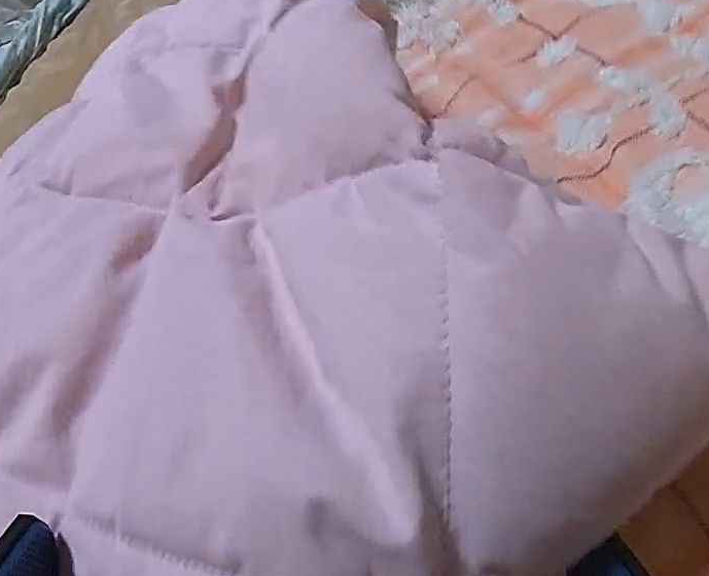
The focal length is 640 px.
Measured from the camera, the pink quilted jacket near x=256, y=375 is 0.09 m away.
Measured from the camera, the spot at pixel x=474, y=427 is 0.08 m away.
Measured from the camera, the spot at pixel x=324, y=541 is 0.08 m away.
